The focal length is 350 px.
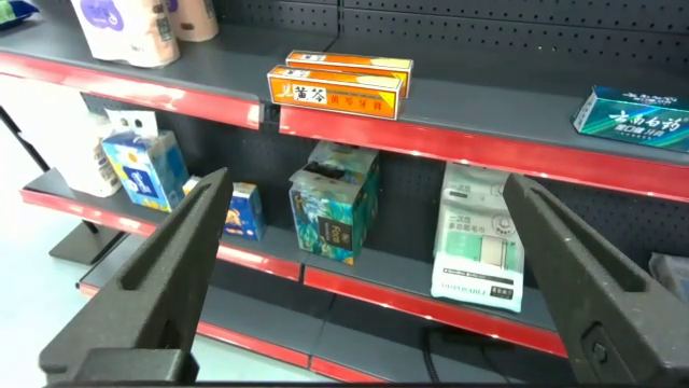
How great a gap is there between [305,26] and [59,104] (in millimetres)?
606

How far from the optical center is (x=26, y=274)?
4.299 ft

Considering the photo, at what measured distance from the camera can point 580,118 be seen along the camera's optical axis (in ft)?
1.470

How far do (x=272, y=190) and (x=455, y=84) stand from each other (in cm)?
54.2

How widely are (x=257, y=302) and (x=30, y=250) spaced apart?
3.393 ft

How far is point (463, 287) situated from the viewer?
69.5 centimetres

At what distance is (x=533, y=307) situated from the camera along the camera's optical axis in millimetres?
704

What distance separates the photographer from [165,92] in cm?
54.5

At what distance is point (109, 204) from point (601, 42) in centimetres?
110.5

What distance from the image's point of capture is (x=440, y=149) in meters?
0.464

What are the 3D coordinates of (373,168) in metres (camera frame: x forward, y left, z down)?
(0.743, -0.061, -0.066)

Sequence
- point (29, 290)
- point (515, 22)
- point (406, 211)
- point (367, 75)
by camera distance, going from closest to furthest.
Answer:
point (367, 75) < point (515, 22) < point (406, 211) < point (29, 290)

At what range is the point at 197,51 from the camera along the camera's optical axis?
25.04 inches

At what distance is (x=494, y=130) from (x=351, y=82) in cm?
19.3

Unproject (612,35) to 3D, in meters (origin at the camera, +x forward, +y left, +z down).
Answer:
(0.583, -0.447, -0.276)

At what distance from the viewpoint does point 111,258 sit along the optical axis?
1202 mm

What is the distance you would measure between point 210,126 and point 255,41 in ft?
1.131

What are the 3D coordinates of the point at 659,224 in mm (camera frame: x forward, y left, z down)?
(765, -690, 53)

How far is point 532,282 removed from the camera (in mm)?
759

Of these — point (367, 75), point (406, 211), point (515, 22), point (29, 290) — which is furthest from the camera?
point (29, 290)

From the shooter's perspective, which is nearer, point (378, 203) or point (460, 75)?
point (460, 75)

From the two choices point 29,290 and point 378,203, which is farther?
point 29,290

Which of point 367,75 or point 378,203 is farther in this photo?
point 378,203
